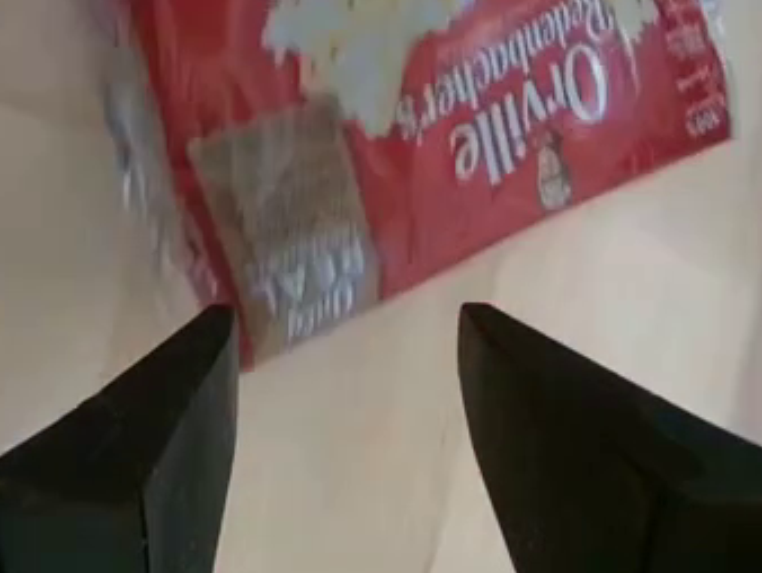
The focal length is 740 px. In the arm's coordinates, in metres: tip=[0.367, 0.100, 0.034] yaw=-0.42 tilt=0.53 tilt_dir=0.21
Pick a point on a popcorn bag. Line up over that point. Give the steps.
Popcorn bag: at (415, 62)
Going straight down, the gripper lands at: (251, 283)
Error right in the image ≈ 0.031 m
Error up in the image ≈ 0.044 m
Image right, in the arm's axes = (cos(yaw), sin(yaw)) = (cos(-0.42), sin(-0.42)) = (0.913, -0.408)
Image up, in the arm's axes = (-sin(yaw), cos(yaw)) = (0.408, 0.913)
Move = error right × image right + error up × image up = 0.031 × (0.913, -0.408) + 0.044 × (0.408, 0.913) = (0.046, 0.028) m
Goal = tip + move = (0.367, 0.100) + (0.046, 0.028) = (0.413, 0.128) m
Distance to move = √(0.046² + 0.028²) = 0.054 m
Lined up already (within 0.02 m)? 0.054 ≥ 0.02, so no
